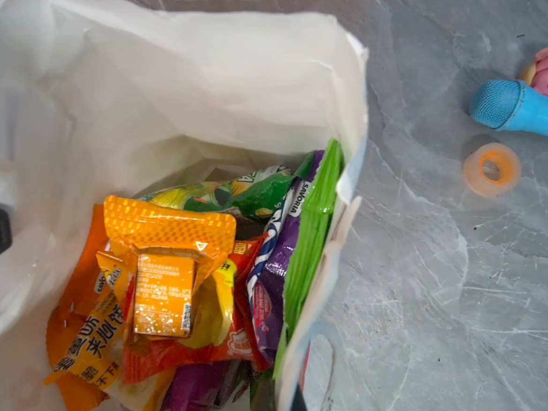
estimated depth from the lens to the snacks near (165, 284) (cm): 16.8
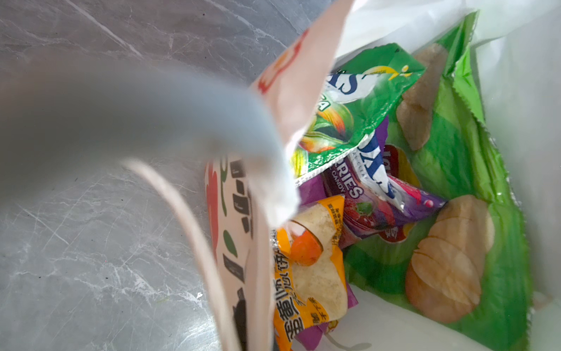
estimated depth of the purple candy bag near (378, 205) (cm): 19.4
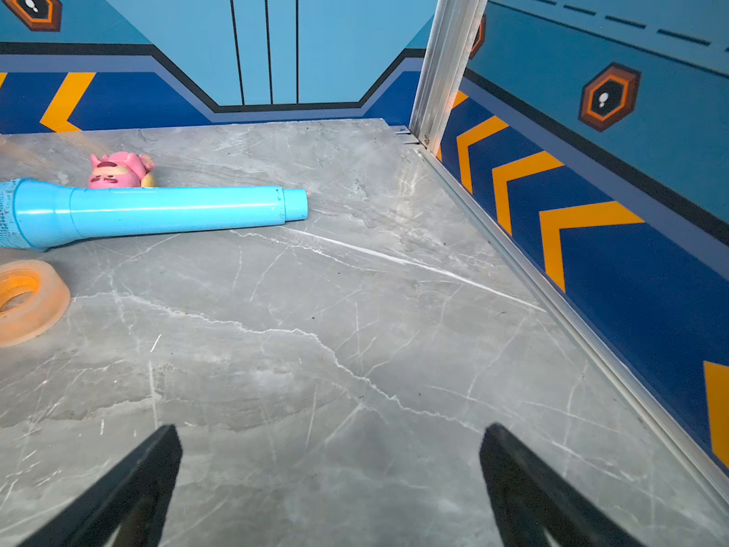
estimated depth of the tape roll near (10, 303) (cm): 17.2
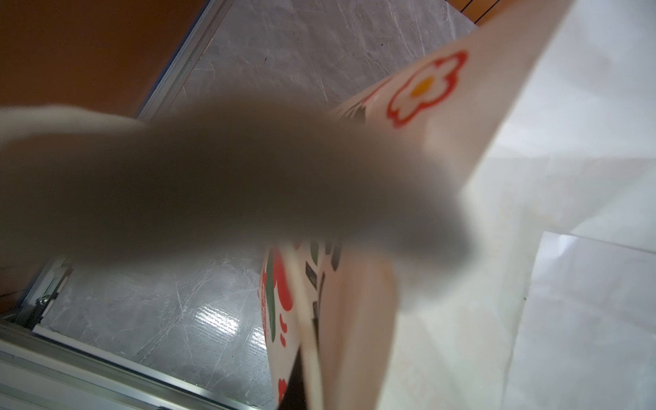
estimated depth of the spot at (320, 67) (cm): 36.8
